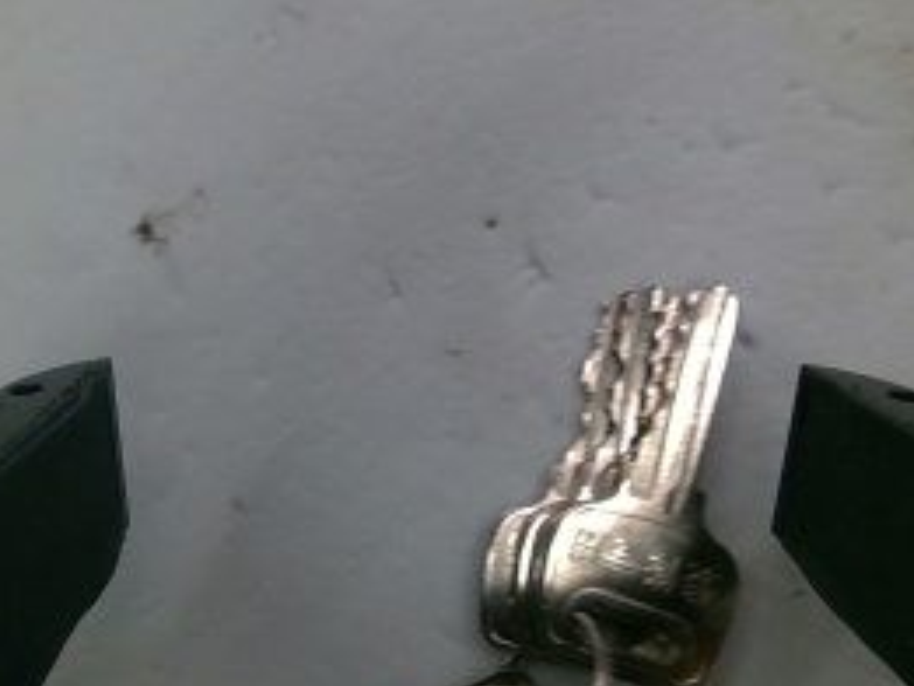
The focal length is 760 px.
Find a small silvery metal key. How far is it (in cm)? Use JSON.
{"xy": [607, 554], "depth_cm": 10.3}
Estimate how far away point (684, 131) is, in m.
0.114
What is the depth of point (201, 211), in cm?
12.0
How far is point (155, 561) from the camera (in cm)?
11.3
